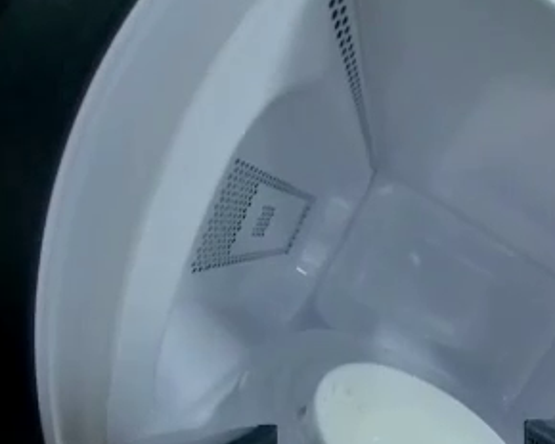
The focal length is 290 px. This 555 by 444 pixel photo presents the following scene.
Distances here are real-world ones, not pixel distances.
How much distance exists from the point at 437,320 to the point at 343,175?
0.591 feet

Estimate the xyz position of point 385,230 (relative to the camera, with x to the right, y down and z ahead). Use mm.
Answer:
(106, 6, 279)

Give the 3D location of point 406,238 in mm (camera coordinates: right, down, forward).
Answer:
(127, 13, 272)

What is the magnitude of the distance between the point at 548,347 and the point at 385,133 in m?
0.290

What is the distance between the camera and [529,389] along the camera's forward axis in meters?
0.192

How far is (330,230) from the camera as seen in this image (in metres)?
0.271

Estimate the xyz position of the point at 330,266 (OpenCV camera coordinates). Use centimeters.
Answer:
(5.2, 4.5, 29.3)

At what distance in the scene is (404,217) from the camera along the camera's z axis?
273 mm

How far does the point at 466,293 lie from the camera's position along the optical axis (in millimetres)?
246

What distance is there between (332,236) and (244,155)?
167 mm

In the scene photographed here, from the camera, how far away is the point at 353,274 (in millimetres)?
289

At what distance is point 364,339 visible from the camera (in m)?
0.269

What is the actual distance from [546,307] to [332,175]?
10.50 inches

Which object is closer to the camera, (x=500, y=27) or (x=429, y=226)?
(x=500, y=27)

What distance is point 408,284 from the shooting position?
0.270 meters

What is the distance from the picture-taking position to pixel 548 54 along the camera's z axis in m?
0.062

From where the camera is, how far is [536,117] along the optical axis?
86mm

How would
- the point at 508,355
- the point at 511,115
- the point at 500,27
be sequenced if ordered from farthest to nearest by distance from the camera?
the point at 508,355
the point at 511,115
the point at 500,27

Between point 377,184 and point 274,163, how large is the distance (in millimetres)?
160

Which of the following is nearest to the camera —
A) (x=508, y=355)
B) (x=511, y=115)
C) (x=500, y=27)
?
(x=500, y=27)

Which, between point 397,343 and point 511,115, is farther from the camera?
point 397,343

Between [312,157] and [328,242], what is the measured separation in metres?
0.118
